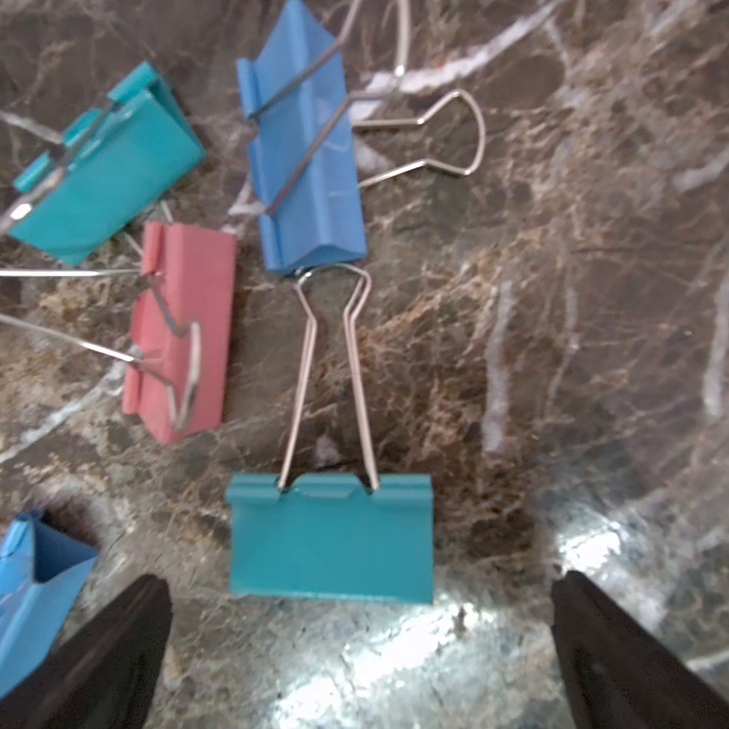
1. Where does the teal clip @ (x=332, y=535) sit laterally compared with the fingertips (cm)?
left: 0.6 cm
2. How far ahead of your fingertips is the teal clip @ (x=332, y=535), counting only the way the gripper faces (cm)?
0.9 cm
3. by how far is the teal clip @ (x=332, y=535) above or below the gripper axis in the wrist cam image
(in cm)
up: 0.9 cm
